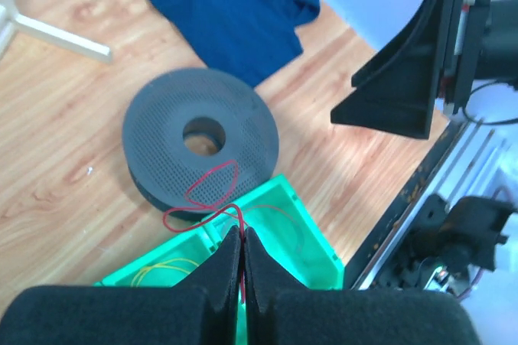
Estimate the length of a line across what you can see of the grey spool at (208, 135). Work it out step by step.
True size ~ 19.7 cm
Endpoints: (123, 146), (275, 127)
Apparent size = sqrt((275 - 123)**2 + (146 - 127)**2) = 153 px
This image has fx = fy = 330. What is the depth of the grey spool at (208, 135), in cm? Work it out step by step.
Depth = focal length * true size / apparent size = 330 * 19.7 / 153 = 42.5 cm
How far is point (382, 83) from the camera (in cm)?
24.9
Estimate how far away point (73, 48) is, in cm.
47.0
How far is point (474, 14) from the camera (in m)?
0.206
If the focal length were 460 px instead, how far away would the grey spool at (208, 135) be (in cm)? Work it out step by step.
Depth = focal length * true size / apparent size = 460 * 19.7 / 153 = 59.2 cm
